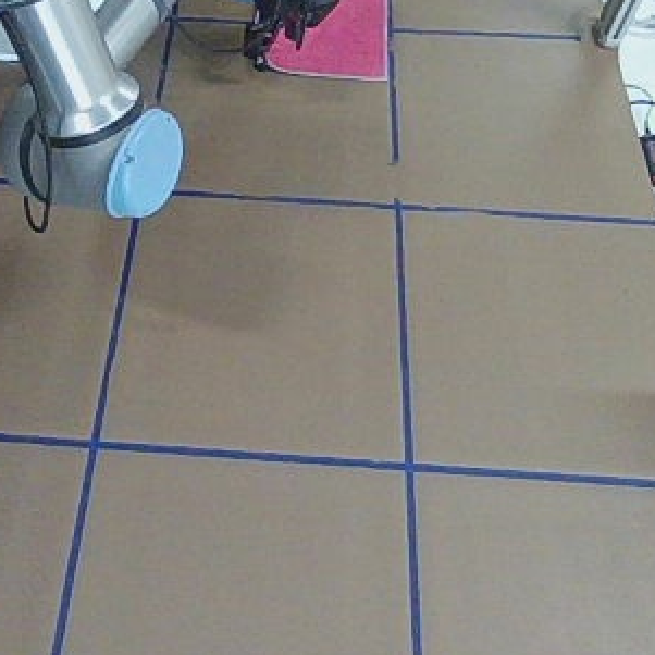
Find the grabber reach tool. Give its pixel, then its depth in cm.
(653, 9), 162.8 cm
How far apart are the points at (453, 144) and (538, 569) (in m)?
0.650
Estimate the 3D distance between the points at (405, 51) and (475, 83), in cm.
13.6
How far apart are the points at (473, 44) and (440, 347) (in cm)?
62.2
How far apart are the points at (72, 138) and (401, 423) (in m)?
0.563
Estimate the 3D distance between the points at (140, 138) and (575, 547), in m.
0.701
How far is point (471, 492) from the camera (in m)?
0.985
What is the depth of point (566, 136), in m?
1.317
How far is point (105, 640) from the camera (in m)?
0.893
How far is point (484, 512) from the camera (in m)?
0.975
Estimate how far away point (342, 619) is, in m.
0.907
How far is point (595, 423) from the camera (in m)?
1.037
